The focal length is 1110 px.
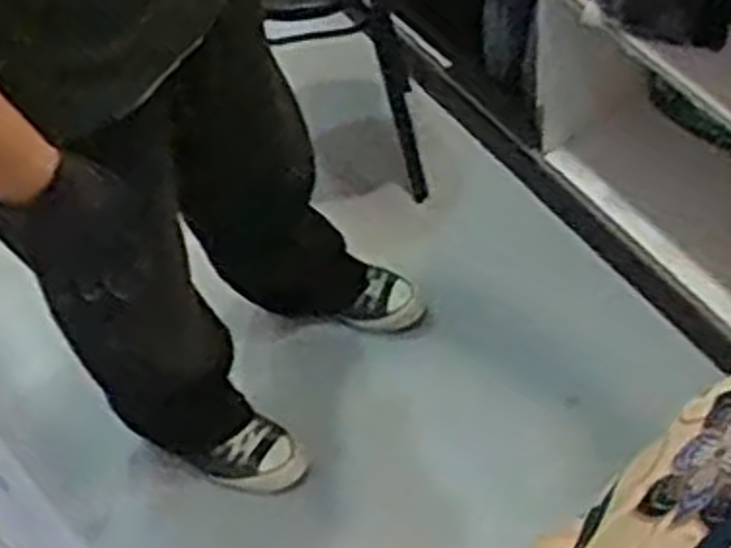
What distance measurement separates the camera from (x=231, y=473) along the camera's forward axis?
1668 mm

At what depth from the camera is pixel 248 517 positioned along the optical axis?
1.650 metres

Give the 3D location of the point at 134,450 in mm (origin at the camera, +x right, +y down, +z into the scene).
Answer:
(-334, 254, 1634)

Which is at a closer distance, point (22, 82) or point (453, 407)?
point (22, 82)

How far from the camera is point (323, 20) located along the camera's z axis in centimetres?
183.6

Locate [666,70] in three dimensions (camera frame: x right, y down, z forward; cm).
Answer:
(39.8, -26.9, 144.2)

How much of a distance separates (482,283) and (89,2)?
0.984 metres

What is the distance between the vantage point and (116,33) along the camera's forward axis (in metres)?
0.994

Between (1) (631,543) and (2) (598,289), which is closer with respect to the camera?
(1) (631,543)

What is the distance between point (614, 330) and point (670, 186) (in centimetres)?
24.6

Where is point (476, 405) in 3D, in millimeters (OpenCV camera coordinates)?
(179, 210, 1777)

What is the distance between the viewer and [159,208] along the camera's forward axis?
109.5 centimetres

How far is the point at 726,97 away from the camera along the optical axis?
1489 mm

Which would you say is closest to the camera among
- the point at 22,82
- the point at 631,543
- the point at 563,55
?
the point at 631,543

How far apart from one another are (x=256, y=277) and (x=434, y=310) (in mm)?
294

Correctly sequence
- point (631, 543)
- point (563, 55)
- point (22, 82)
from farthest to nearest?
point (563, 55) > point (22, 82) > point (631, 543)

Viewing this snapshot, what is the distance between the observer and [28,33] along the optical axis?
0.955m

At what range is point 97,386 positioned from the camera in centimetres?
162.7

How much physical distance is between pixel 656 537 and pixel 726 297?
1433 millimetres

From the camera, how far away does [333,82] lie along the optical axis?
189.2 cm

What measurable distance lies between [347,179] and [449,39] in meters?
0.312

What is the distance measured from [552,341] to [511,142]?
0.358 metres
